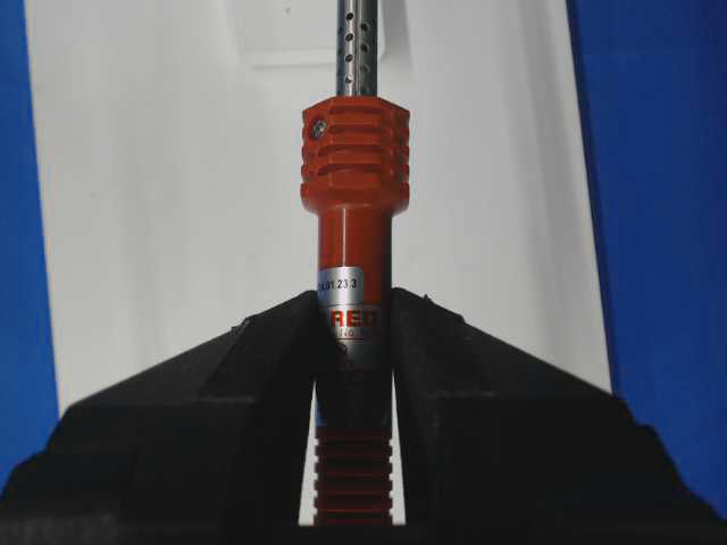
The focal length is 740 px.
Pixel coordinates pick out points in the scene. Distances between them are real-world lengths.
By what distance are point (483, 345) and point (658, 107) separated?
0.268 m

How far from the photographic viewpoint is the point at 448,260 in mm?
315

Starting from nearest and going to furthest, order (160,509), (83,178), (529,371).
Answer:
(160,509)
(529,371)
(83,178)

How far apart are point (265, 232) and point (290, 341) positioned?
0.198m

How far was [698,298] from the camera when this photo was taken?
1.076 ft

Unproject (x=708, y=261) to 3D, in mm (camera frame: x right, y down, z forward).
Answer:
(156, -10, 330)

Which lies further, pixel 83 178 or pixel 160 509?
pixel 83 178

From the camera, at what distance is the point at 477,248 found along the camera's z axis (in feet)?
1.038

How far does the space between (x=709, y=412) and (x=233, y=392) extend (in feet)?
0.963

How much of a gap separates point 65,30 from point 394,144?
0.211 m

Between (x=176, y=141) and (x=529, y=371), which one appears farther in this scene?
(x=176, y=141)

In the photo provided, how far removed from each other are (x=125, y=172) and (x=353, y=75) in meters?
0.173

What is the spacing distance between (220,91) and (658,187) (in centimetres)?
19.7

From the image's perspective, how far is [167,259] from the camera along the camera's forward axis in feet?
0.997

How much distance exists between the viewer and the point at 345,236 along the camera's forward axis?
15.6cm

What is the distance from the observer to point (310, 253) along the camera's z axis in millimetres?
310

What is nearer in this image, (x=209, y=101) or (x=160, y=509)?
(x=160, y=509)

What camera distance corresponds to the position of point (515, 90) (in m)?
0.324

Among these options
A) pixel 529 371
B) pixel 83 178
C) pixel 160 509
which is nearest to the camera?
pixel 160 509

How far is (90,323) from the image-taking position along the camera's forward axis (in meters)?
0.299

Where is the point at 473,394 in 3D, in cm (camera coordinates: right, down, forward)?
(1.4, 1.3, 8.7)

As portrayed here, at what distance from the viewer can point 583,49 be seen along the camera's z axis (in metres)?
0.332

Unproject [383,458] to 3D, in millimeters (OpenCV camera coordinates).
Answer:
(5, 36, 151)
